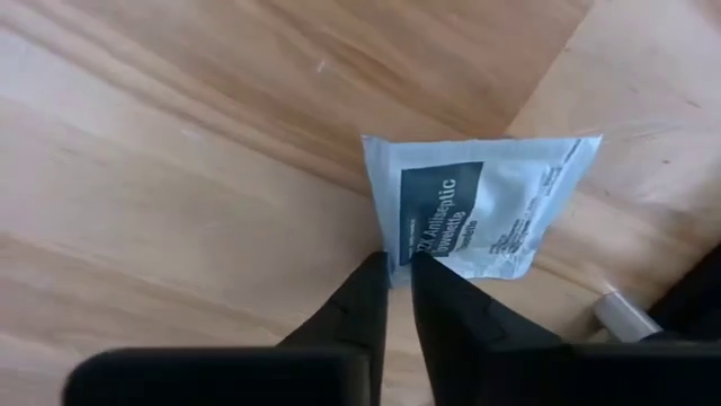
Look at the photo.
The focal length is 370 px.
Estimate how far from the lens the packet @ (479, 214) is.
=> ~9.8 cm
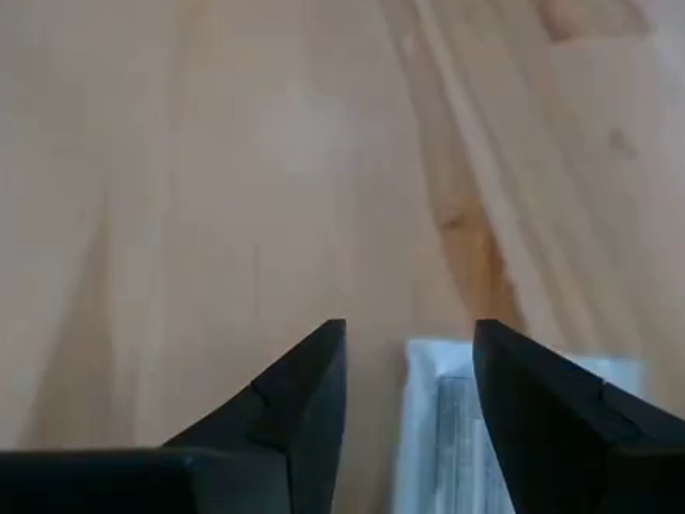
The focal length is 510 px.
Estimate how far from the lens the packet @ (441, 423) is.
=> ~11.1 cm
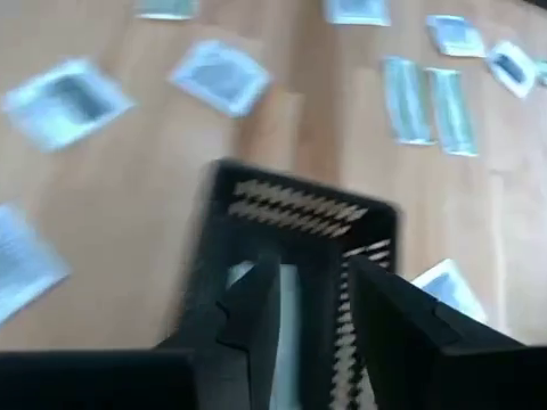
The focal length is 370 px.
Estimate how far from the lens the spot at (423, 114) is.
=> ~31.4 cm
